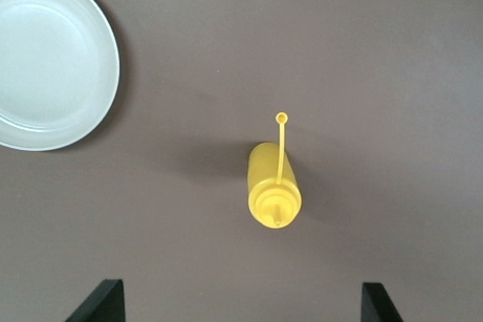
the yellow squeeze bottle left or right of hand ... right
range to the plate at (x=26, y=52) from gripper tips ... 41.9 cm
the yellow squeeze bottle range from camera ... 36.7 cm
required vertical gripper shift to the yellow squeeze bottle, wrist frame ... 0.2 cm up
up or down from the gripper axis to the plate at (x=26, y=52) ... up
